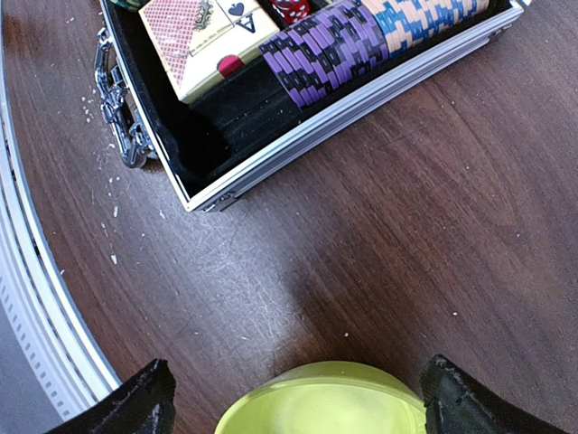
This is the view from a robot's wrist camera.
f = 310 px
The yellow-green bowl at <326, 397> lies to the gripper's right.
The yellow-green bowl at <326, 397> lies at roughly 15.2 centimetres from the camera.
In the camera picture, the vertical way to aim at the yellow-green bowl at <326, 397> is down.
